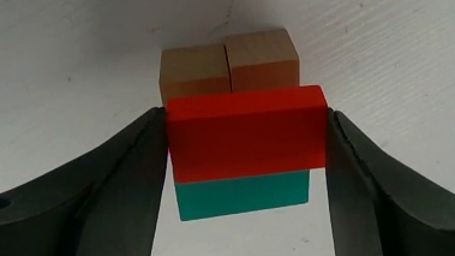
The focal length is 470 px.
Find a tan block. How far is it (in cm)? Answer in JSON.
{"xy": [262, 59], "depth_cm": 16.8}
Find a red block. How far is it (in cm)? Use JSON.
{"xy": [235, 135], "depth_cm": 14.7}
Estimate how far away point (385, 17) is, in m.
0.192
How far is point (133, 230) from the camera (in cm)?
10.9
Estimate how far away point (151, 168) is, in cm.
12.6
